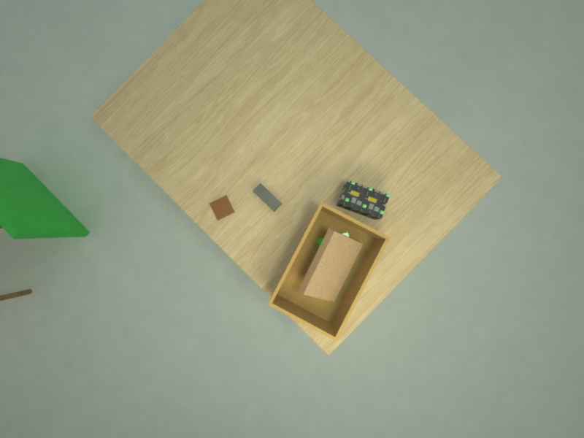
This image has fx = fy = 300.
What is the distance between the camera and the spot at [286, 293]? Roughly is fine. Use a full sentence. The distance between the lens and the spot at [286, 293] is 89 cm.
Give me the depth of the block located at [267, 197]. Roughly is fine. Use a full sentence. From the viewpoint of this photo, the block located at [267, 197] is 89 cm away.
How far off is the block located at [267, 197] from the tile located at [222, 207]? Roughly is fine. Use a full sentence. The tile located at [222, 207] and the block located at [267, 197] are 14 cm apart.
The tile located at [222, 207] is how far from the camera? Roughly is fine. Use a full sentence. The z-distance from the camera to the tile located at [222, 207] is 91 cm.
